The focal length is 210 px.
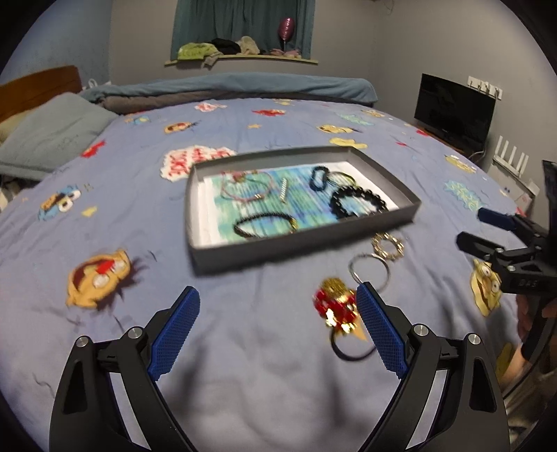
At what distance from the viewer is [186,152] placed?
1.320 ft

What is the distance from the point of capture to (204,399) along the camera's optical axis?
109mm

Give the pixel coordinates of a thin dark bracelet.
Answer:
(264, 226)

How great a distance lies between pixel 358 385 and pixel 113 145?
735 mm

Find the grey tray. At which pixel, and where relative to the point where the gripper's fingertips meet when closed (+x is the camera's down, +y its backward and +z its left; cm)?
(306,239), offset (-2.5, -8.1, -2.9)

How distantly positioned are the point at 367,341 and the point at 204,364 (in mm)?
132

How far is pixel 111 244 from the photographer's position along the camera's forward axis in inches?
8.30

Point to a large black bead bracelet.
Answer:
[358, 201]

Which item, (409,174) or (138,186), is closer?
(138,186)

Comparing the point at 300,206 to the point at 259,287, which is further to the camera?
the point at 300,206

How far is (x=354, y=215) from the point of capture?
25.3 centimetres

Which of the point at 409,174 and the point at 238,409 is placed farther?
the point at 409,174

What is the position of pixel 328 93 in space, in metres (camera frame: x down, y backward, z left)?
(-0.801, -1.051, -0.297)

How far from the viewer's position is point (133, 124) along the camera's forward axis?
61.1 centimetres

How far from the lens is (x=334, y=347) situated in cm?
15.0

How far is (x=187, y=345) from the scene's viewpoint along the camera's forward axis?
0.449ft

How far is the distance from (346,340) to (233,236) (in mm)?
159

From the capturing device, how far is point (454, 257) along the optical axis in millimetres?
210

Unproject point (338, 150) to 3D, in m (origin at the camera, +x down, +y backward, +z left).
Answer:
(-0.150, -0.376, -0.114)

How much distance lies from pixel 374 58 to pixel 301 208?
267.0cm
